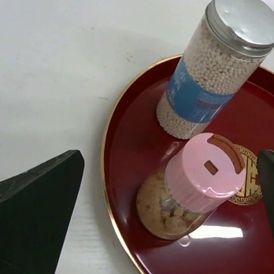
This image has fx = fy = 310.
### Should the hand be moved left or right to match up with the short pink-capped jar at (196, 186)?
right

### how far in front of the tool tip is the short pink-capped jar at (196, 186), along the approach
0.9 cm

